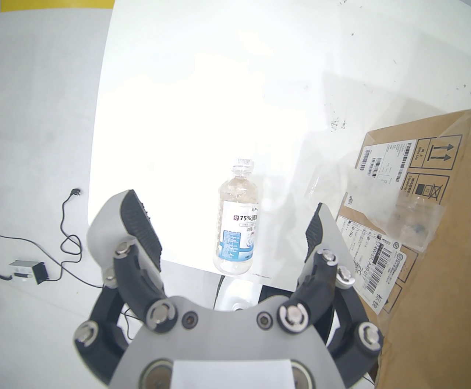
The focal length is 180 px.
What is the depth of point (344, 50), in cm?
25.9
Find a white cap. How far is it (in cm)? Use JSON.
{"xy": [243, 165], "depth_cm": 26.1}
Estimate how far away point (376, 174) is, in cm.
23.8
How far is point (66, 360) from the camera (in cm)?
123.0
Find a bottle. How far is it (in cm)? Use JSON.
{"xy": [237, 215], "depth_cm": 25.4}
